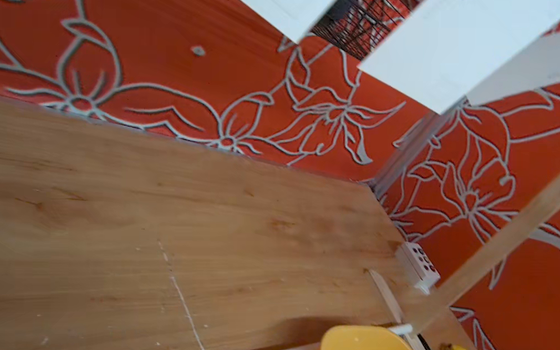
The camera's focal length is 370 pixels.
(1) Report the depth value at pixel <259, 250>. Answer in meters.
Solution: Around 0.542 m.
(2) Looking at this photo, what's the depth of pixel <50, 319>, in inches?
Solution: Around 13.3 in.
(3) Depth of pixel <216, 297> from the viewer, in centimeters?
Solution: Around 44.4 cm.
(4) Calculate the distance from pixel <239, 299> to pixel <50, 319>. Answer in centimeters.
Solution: Around 19.1 cm.
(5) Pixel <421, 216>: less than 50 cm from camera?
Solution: No.
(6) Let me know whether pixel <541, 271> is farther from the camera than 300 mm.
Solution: Yes.
